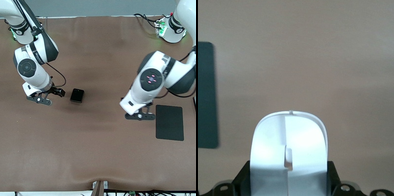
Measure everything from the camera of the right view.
Q: How much greater is the camera distance to the spot at (268, 106) than to the mouse at pixel (290, 166)? Tell me briefly.
A: Looks like 226 mm.
Q: Along the viewing direction, how far away is the spot at (334, 87)? Tell me briefly.
A: 349 mm from the camera.
Q: Please tell me the depth of the spot at (346, 67) as seen from the camera. Tell me briefly.
A: About 340 mm from the camera.
Q: Please tell me the depth of the spot at (262, 24) as seen from the camera. Tell me briefly.
A: 336 mm from the camera.
Q: How far off is the spot at (372, 7) from the mouse at pixel (290, 166)? Answer in a sentence.
A: I'd say 302 mm.
Q: From the spot at (346, 67), how far is the spot at (268, 106)? Tell me briefly.
A: Roughly 160 mm in a straight line.
Q: I'd like the distance from the camera to the spot at (363, 132). Tell me briefly.
A: 361 mm from the camera.
